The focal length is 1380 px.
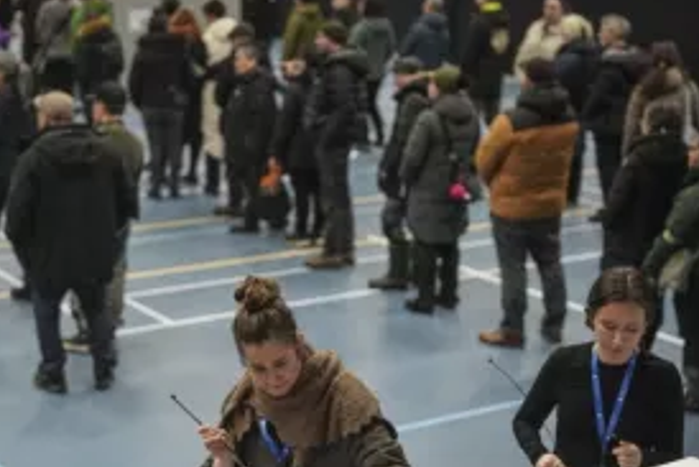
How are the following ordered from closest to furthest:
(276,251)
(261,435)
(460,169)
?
(261,435) → (460,169) → (276,251)

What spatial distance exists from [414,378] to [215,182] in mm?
5016

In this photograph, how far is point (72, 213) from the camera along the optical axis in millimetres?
7204

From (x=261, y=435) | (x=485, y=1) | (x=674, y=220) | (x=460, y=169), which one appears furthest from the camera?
(x=485, y=1)

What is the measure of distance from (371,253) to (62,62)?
9.19 feet

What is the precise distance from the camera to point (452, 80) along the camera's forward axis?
28.4ft

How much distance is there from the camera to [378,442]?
11.7 ft

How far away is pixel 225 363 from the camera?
319 inches

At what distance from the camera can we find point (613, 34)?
11.6m

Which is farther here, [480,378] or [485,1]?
[485,1]

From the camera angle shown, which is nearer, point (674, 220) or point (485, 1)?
point (674, 220)

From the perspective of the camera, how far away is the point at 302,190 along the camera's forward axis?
10716mm

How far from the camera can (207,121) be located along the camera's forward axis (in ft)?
40.5

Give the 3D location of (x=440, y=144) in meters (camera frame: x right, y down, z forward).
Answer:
(0.55, -0.54, 8.54)

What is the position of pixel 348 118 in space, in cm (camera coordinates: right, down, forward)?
(-1, -79, 963)

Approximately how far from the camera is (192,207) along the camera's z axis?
12.0 metres

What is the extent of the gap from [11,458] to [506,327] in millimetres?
3259

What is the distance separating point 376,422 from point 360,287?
20.0ft

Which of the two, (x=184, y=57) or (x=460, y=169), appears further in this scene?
(x=184, y=57)

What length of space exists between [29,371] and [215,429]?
4.50m

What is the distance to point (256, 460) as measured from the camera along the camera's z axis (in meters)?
3.69

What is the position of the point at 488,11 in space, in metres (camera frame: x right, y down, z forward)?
(1.38, -2.21, 14.11)

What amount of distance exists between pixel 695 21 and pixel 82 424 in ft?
41.4
